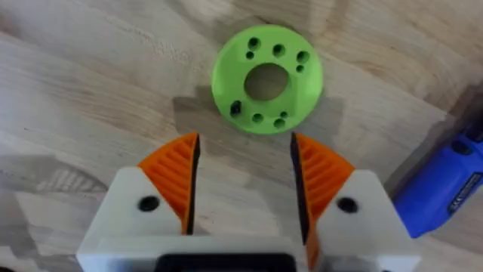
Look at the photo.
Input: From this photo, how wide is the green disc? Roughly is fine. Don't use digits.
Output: Nine centimetres
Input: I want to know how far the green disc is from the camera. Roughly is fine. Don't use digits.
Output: Twenty centimetres
